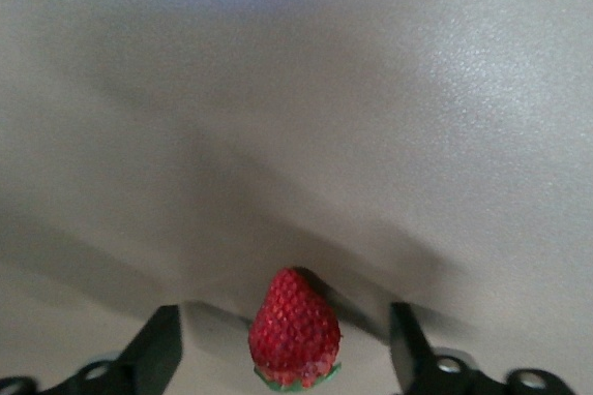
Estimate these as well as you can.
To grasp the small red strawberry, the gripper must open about 3.1 centimeters.
